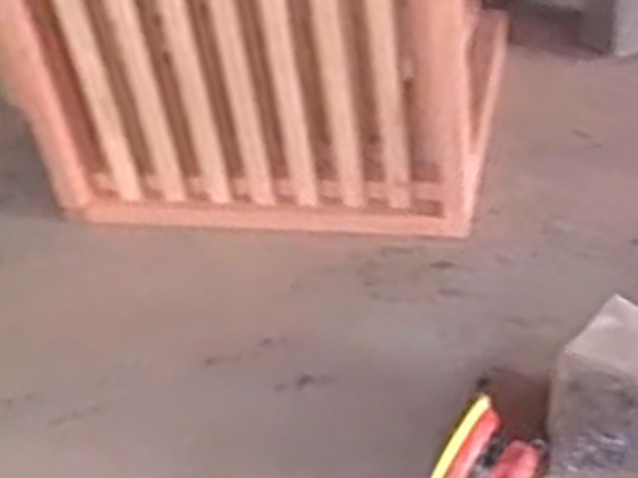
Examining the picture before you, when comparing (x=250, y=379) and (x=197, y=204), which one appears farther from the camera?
(x=197, y=204)

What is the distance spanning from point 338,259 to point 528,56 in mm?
656

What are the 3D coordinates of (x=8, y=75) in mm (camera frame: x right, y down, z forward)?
(-423, -224, 1643)

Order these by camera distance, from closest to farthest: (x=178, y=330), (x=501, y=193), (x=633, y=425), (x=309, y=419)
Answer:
1. (x=633, y=425)
2. (x=309, y=419)
3. (x=178, y=330)
4. (x=501, y=193)

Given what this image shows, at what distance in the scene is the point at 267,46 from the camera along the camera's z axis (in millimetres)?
1533

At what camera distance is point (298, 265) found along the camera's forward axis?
1.61 meters

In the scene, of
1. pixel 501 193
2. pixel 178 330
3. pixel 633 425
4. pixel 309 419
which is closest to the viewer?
pixel 633 425

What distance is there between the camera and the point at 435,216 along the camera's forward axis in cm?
163.0

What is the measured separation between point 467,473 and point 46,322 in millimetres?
610

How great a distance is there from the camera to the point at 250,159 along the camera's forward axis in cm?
168.0

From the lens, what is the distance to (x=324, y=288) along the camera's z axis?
1.56 meters

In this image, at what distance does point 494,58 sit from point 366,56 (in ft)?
1.87

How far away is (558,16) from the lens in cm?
206.0

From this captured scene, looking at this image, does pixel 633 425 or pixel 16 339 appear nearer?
pixel 633 425

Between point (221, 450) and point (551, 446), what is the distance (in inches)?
14.43

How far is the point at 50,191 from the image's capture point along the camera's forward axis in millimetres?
1784

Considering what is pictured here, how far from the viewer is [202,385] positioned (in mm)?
1433

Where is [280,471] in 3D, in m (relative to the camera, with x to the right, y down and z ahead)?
(-0.041, 0.252, 1.303)

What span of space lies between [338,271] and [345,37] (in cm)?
31.5

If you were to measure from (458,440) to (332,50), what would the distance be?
0.54 m

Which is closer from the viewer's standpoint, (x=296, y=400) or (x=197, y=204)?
(x=296, y=400)

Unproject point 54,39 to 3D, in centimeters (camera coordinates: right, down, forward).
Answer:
(-34.5, -26.1, 156.4)

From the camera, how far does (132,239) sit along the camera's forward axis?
5.566 feet
